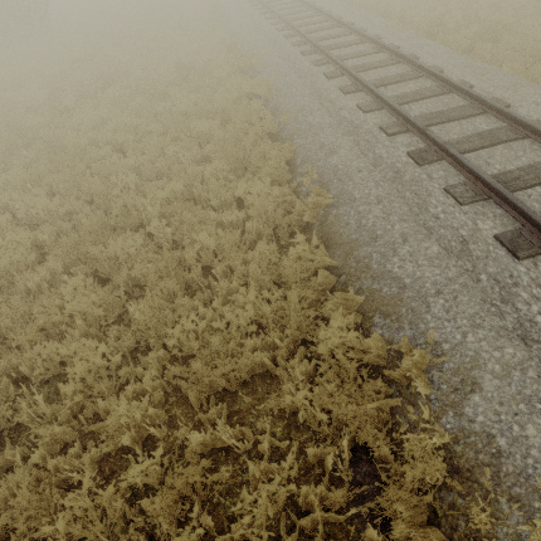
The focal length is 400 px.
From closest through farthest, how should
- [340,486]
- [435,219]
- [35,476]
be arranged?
[340,486]
[35,476]
[435,219]

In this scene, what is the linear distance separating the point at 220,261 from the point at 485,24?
495 inches

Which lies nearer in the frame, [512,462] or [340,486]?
[512,462]

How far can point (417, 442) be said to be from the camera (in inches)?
144

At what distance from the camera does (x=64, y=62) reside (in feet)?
56.2

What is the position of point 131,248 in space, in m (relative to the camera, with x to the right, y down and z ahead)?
(-2.08, -0.35, 6.28)

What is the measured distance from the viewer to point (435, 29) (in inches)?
466

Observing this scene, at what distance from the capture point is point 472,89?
24.8 feet

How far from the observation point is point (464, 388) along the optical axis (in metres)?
3.75

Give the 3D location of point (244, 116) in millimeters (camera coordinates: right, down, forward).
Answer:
(-586, -3715, 9557)

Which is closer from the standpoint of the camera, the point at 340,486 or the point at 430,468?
the point at 430,468

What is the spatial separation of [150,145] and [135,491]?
7399mm

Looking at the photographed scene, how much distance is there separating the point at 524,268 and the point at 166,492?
4388 mm

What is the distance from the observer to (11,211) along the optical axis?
9.02m

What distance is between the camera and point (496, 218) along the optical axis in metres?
5.09

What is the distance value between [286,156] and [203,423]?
17.5 ft

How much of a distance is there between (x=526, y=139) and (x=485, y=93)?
6.92ft

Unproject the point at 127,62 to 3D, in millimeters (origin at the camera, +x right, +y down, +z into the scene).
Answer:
(-5683, -8417, 16286)

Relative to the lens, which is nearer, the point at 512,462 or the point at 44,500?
the point at 512,462

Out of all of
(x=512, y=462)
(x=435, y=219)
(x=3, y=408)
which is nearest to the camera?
(x=512, y=462)

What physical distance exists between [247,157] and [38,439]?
5.68 m

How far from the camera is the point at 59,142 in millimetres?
10140

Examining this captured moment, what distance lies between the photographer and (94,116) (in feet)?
36.2
